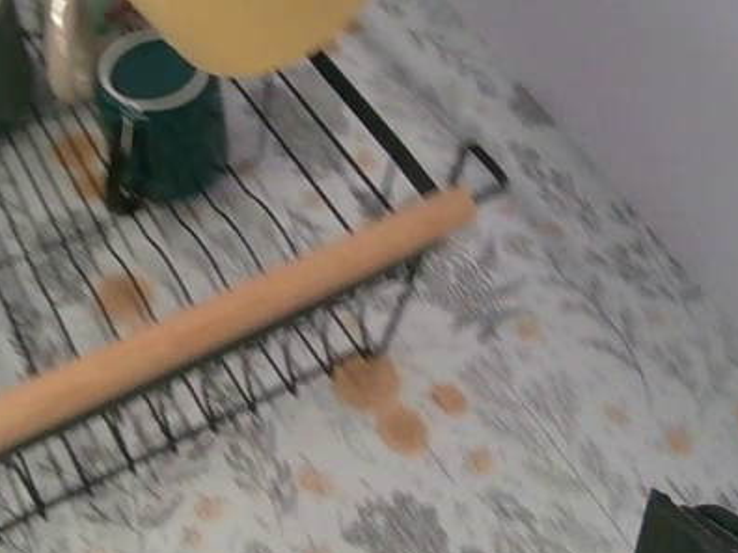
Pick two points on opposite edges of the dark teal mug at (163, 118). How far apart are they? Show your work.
Real size ≈ 8.2 cm
Edge pixels: (102, 124), (225, 112)
Apparent size = √((225 − 102)² + (124 − 112)²) = 124 px
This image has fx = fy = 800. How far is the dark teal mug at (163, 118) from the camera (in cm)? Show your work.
Distance from the camera = focal length × real size ÷ apparent size = 800 × 8.2 ÷ 124 = 52.9 cm
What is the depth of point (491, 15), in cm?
70.9
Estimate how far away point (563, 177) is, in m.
0.63
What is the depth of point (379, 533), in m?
0.46
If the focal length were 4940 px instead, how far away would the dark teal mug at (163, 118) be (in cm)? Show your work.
Distance from the camera = focal length × real size ÷ apparent size = 4940 × 8.2 ÷ 124 = 326.7 cm
